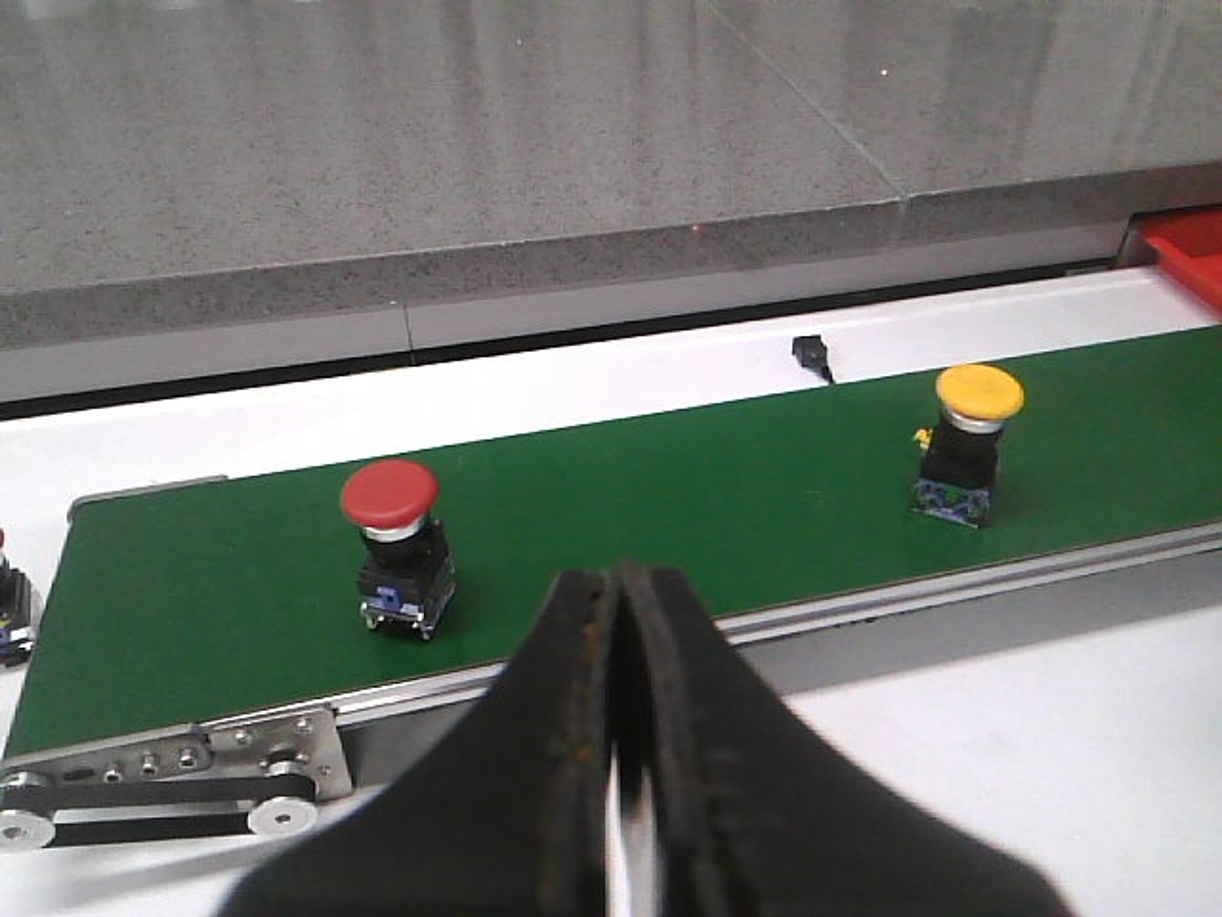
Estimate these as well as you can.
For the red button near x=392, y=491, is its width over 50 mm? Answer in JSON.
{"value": false}
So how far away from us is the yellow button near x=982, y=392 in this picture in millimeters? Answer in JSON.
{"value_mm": 427}
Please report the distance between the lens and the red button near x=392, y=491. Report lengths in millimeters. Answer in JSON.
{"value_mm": 379}
